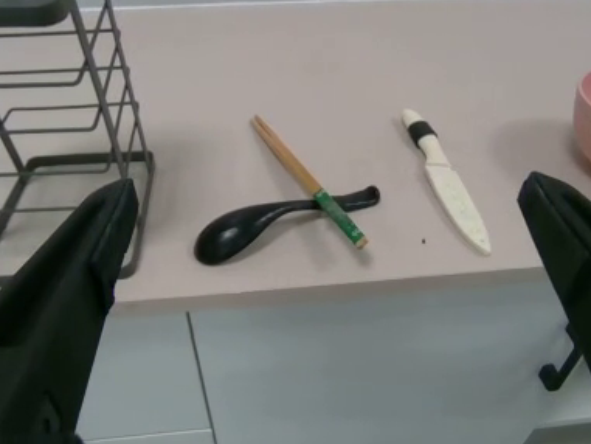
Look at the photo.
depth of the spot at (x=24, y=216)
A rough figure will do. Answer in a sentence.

Measured from the camera, the spot at (x=24, y=216) is 42 cm away.

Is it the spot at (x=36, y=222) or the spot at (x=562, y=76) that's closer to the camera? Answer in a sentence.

Depth-wise, of the spot at (x=36, y=222) and the spot at (x=562, y=76), the nearer is the spot at (x=36, y=222).

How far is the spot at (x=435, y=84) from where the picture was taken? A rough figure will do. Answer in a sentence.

Measured from the camera, the spot at (x=435, y=84) is 61 cm away.

